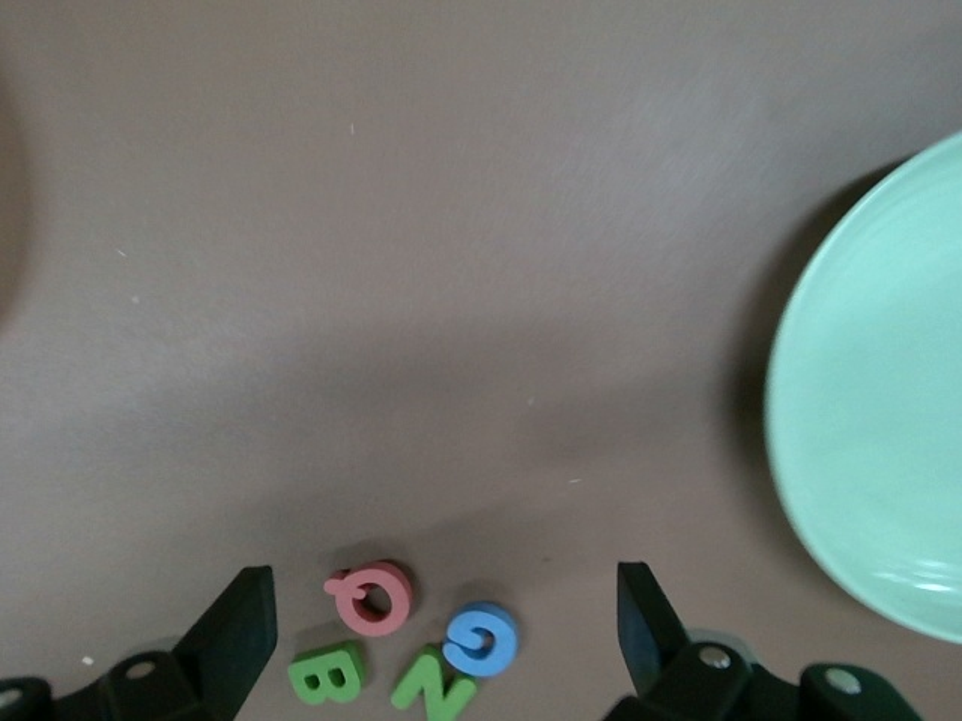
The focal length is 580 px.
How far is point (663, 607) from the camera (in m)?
0.122
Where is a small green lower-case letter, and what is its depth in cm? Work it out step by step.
Position in the image: (328, 672)
Edges: (293, 686), (364, 667)
Span in the image = sqrt((364 - 293)^2 + (686 - 667)^2) = 73 px
True span: about 3.5 cm
Distance from the camera = focal length * true span / span in the image = 580 * 3.5 / 73 = 27.8 cm
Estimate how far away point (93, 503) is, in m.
0.266
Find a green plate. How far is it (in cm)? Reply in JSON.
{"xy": [863, 394], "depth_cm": 23.2}
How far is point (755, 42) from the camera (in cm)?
22.2
